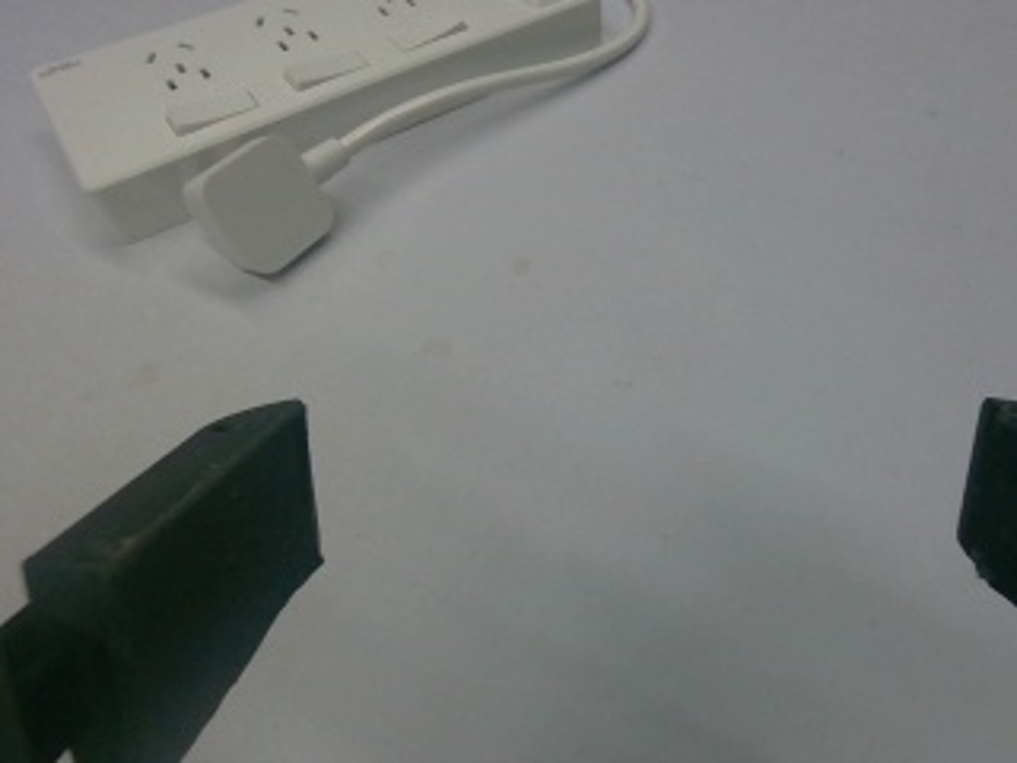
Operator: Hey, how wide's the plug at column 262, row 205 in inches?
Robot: 1.5in
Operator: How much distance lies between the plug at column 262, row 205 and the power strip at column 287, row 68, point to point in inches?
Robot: 2.9in
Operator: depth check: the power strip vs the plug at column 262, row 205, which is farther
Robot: the power strip
